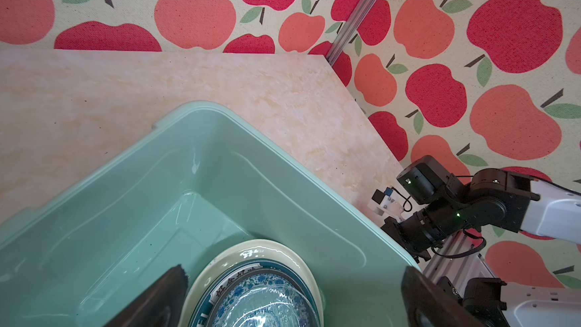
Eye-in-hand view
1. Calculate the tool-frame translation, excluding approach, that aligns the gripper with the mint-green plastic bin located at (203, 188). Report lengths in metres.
0.155 m left / 0.141 m down
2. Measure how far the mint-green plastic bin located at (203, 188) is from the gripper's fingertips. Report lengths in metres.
0.327 m
